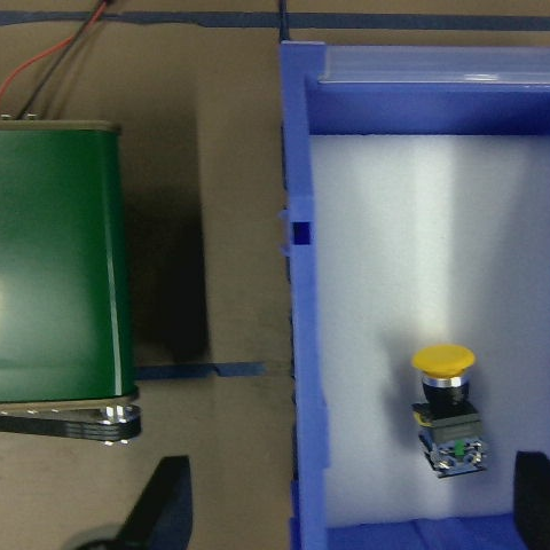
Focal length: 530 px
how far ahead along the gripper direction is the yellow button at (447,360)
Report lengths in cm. 17.2 cm from the fingertips.
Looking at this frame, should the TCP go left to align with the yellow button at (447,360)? no
